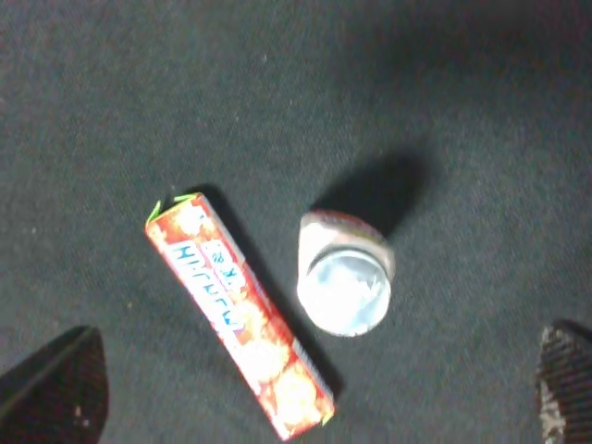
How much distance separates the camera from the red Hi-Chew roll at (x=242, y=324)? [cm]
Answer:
26.7 cm
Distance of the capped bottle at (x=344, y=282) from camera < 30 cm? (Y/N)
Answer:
Y
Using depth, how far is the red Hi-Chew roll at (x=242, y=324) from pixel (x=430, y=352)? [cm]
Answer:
9.7 cm
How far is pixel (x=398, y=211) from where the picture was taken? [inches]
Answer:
10.8 in
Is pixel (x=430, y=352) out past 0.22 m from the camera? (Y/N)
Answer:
Y
